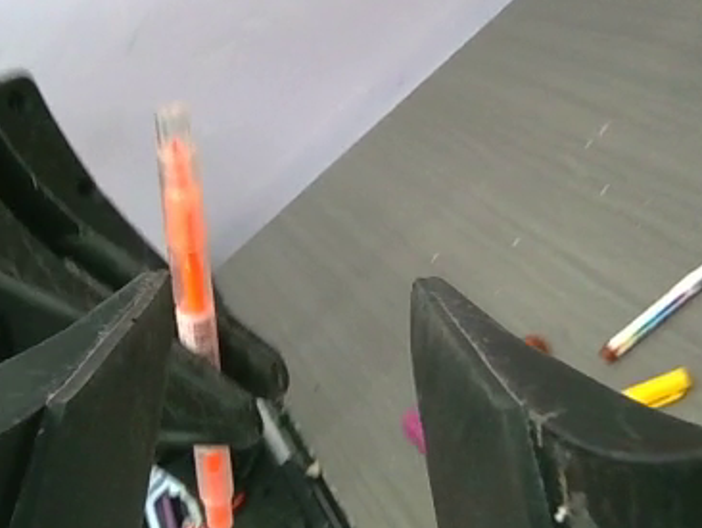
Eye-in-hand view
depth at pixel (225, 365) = 21 cm
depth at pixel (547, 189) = 60 cm
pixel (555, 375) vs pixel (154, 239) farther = pixel (154, 239)
